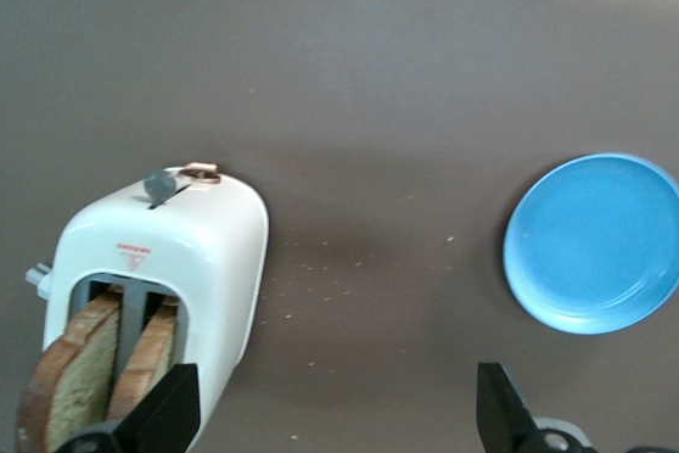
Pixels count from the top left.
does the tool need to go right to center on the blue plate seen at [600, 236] Yes
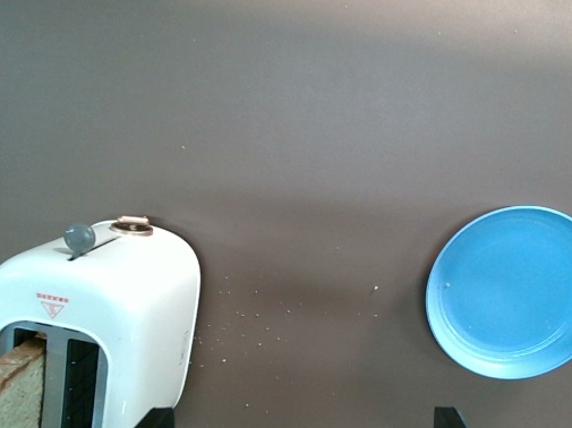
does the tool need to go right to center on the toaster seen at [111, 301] No
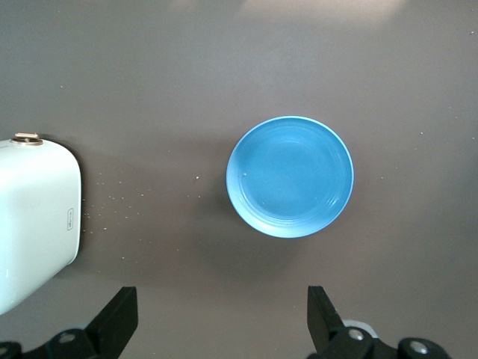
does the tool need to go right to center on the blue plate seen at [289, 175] Yes
